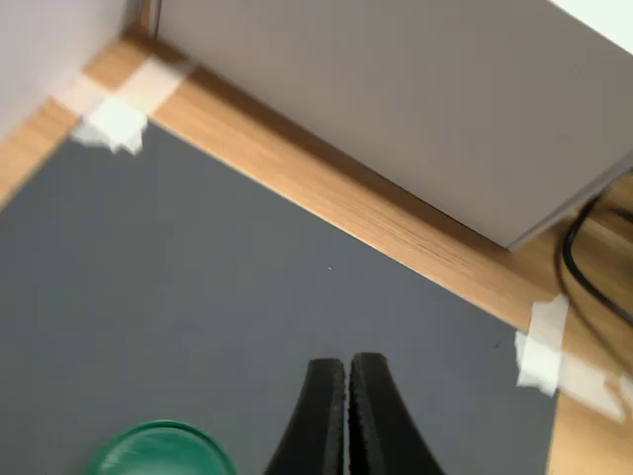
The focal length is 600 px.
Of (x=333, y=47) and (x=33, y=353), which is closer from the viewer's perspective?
(x=33, y=353)

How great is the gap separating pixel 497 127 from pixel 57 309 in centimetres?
30.2

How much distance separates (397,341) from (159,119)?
0.795ft

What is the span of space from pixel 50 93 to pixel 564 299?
41.6 cm

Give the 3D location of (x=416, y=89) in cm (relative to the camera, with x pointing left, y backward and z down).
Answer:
(-6.7, -40.3, -9.9)

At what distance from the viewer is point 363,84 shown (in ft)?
1.374

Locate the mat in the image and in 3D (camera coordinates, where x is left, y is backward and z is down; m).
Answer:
(199, 327), at (0.077, -0.392, 0.059)

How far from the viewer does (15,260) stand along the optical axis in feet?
1.240

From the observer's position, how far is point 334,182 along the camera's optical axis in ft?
1.544

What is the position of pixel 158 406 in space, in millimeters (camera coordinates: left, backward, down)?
(94, -360, 101)

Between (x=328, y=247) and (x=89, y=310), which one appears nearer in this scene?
(x=89, y=310)

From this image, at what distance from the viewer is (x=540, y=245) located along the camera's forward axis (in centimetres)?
50.3

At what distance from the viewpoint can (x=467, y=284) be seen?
479mm

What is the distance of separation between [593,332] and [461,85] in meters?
0.228

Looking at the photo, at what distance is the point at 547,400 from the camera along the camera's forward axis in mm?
440

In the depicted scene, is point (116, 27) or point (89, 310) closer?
point (89, 310)

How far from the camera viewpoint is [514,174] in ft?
1.382

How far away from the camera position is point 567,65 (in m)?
0.348
